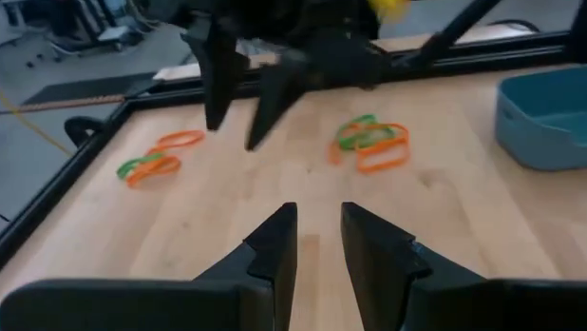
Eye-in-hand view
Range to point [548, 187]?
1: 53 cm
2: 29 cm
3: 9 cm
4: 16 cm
2
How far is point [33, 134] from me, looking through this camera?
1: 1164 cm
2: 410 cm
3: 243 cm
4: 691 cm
3
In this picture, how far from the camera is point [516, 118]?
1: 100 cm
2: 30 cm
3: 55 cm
2
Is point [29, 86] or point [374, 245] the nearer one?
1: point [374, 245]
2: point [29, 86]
1
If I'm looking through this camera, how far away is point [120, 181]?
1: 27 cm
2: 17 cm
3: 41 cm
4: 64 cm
3
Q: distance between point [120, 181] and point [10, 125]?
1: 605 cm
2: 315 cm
2
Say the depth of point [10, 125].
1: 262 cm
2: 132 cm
1
